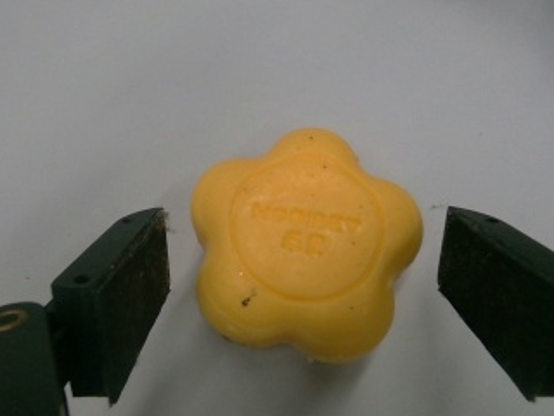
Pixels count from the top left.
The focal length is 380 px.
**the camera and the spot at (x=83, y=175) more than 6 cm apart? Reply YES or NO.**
YES

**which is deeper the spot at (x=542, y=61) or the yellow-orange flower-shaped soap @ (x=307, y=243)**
the spot at (x=542, y=61)

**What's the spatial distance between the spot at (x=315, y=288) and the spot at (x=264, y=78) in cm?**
10 cm

